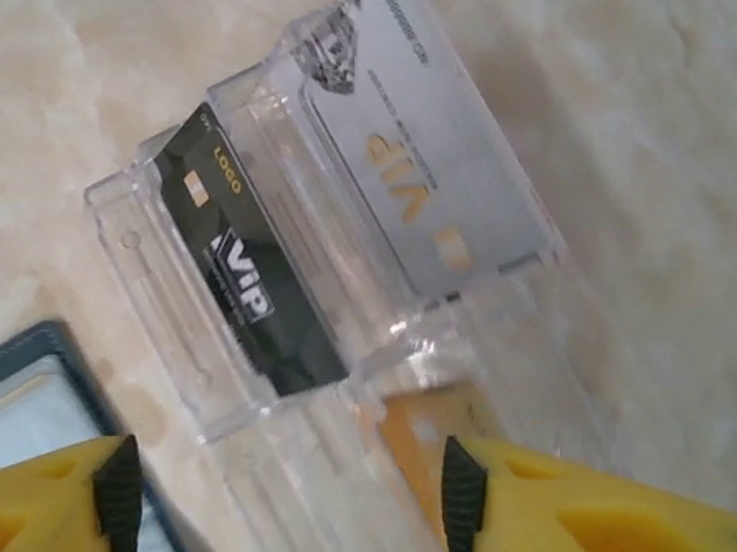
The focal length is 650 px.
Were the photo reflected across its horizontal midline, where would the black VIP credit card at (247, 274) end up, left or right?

left

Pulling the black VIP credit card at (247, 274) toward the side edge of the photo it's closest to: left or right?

left

